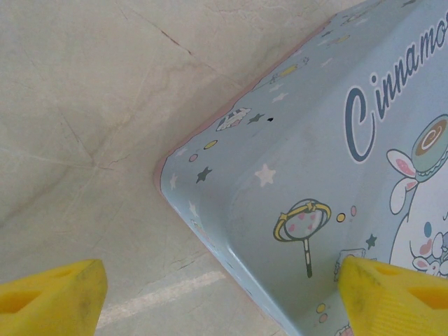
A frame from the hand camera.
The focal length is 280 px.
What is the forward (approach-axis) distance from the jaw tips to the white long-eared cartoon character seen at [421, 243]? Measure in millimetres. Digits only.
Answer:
22
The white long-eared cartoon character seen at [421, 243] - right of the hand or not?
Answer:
yes
